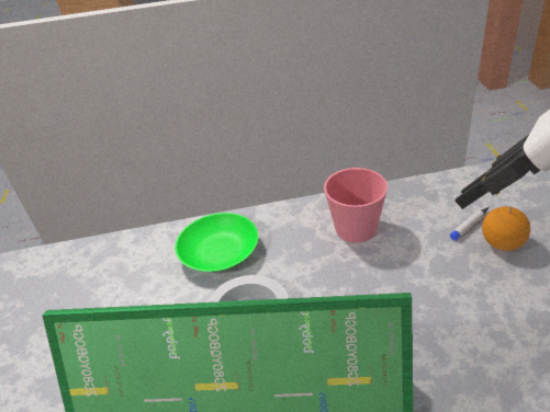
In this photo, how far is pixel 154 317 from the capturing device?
0.441m

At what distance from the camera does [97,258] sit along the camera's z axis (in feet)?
2.525

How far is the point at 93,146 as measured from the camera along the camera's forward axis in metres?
1.098

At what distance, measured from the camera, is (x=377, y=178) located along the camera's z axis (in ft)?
2.370

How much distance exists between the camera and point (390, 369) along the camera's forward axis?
0.436 meters

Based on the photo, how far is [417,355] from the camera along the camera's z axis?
0.581 metres

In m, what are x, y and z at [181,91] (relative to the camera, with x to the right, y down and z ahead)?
(-0.184, -0.228, 1.052)

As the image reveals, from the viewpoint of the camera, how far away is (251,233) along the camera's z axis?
748mm

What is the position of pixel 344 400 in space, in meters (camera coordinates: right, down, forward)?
(0.060, 0.169, 0.448)

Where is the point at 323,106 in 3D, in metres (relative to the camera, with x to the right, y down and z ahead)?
(0.105, -0.214, 1.120)

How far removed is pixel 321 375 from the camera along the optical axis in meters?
0.443

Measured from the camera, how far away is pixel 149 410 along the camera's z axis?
0.468m
